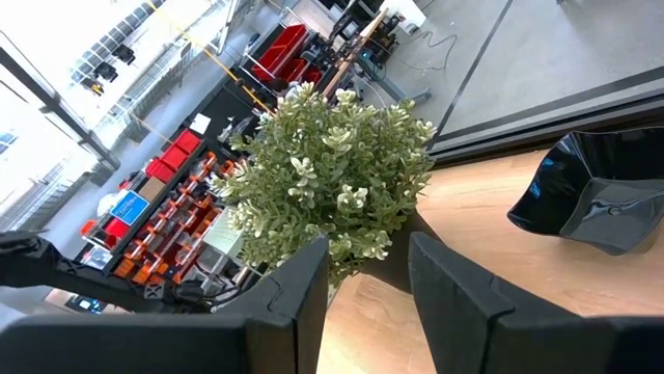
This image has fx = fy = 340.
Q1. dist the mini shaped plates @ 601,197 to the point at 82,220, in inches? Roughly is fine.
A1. 169

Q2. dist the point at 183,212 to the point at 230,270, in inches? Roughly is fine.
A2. 20

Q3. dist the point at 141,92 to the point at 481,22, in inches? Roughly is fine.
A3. 135

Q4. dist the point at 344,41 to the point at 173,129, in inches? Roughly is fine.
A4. 81

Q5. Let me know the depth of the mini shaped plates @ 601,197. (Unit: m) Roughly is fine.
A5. 0.25

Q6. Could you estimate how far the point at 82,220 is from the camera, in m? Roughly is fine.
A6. 3.48

